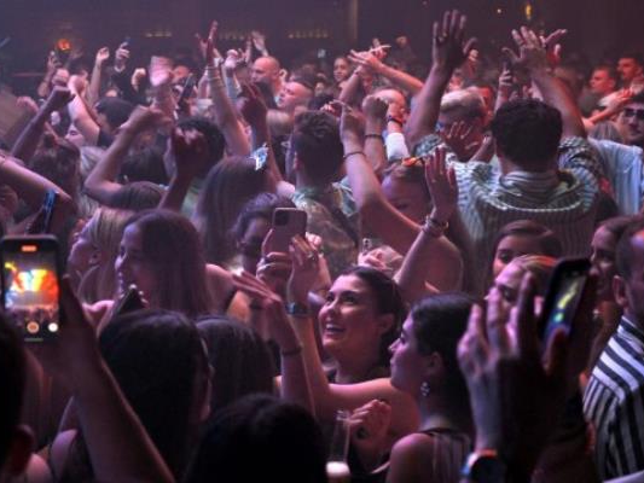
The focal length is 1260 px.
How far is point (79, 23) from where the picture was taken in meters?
20.5

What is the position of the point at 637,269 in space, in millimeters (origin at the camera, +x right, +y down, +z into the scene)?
(965, 87, 3852)

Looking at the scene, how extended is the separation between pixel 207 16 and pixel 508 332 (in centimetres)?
1920

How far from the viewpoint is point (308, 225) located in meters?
5.13

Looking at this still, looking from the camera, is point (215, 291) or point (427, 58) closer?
point (215, 291)

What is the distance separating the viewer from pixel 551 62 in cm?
727

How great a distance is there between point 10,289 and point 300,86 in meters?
7.18

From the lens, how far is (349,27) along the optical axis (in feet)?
68.5

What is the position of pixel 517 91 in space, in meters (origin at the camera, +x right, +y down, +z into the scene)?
(1.50, -1.15, 9.67)

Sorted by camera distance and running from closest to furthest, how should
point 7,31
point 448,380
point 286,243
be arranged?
1. point 448,380
2. point 286,243
3. point 7,31

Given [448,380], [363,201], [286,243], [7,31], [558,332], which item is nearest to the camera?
[558,332]

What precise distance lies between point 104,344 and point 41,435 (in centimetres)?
71

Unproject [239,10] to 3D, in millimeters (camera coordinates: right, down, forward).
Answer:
(-1356, -3820, 20820)

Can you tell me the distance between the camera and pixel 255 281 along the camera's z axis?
3.42 metres

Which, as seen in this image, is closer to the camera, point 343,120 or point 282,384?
point 282,384

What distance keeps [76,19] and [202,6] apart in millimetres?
2067

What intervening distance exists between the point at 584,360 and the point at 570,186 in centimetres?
259

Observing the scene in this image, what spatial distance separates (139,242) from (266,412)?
1960 mm

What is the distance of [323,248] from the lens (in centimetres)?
515

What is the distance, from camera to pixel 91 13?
20.6 meters

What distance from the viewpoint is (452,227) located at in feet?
16.4

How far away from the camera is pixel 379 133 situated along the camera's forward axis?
605cm

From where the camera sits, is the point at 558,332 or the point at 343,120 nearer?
the point at 558,332
